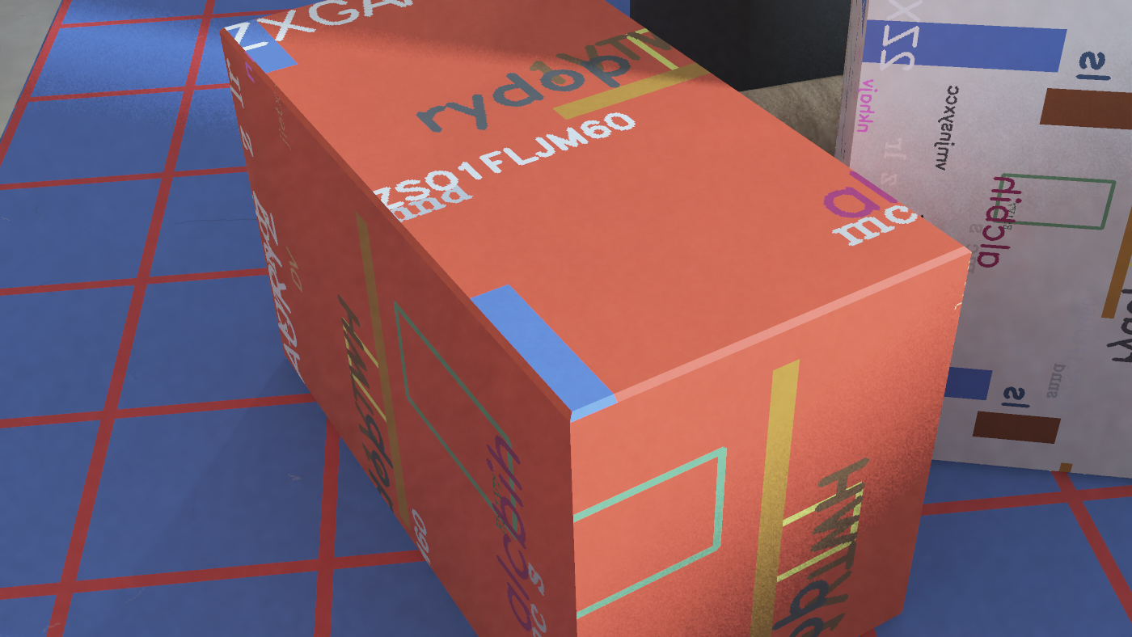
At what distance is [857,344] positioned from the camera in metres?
0.18

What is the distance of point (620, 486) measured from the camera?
172mm

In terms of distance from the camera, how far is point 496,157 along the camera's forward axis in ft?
0.68

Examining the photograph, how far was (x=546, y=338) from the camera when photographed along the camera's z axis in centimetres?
17.2

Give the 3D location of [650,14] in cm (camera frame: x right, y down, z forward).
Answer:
(2.3, -8.2, 36.8)

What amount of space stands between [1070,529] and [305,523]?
139mm

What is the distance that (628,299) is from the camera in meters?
0.18

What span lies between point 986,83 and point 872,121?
0.02 meters

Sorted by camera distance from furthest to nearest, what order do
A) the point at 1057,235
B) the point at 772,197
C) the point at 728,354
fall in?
the point at 1057,235 → the point at 772,197 → the point at 728,354

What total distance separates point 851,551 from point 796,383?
0.04 m

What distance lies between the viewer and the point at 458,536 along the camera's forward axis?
0.22 meters

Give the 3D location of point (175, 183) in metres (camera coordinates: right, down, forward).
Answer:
(-0.099, -0.034, 0.346)

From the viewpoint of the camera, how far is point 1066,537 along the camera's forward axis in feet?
0.80

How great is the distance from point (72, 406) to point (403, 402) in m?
0.10

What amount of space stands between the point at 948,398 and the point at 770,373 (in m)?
0.09

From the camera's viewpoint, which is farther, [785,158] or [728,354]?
[785,158]

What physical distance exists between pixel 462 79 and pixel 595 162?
0.113 feet

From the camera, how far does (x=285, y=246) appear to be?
25.6 cm

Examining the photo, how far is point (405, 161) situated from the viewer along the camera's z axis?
20.6 cm

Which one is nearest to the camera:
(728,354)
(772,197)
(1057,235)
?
(728,354)

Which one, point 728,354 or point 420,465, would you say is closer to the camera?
point 728,354

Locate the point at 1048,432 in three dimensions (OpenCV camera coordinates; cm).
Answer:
(8.9, 2.1, 25.1)
